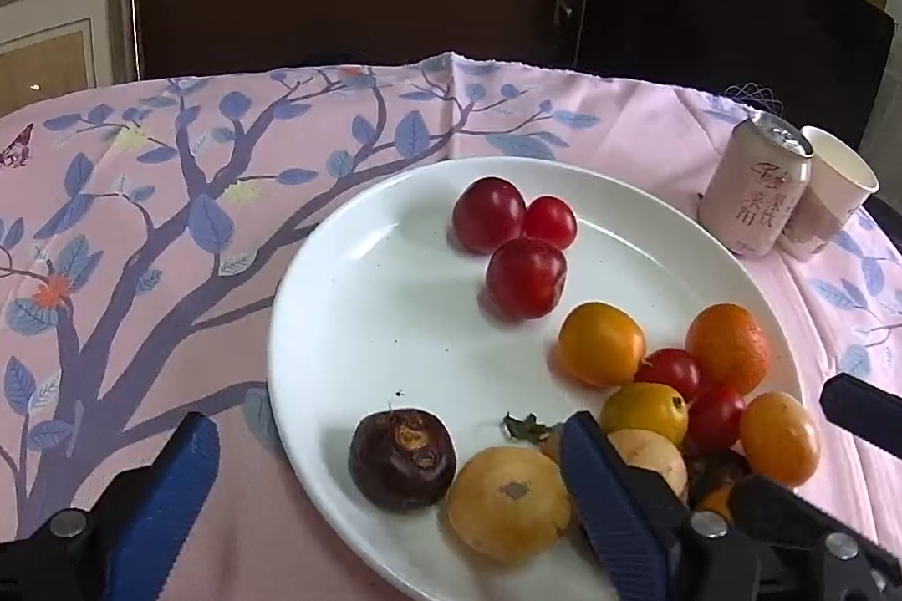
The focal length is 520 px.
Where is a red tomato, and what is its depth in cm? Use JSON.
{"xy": [527, 273], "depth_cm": 22.9}
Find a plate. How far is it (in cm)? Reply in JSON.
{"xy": [379, 318], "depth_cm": 24.3}
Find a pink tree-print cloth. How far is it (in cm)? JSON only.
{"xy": [72, 299], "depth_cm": 25.1}
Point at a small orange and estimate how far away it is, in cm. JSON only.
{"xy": [602, 344], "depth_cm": 20.4}
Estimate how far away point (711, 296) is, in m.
0.248
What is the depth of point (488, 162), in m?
0.291
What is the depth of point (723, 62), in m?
0.861
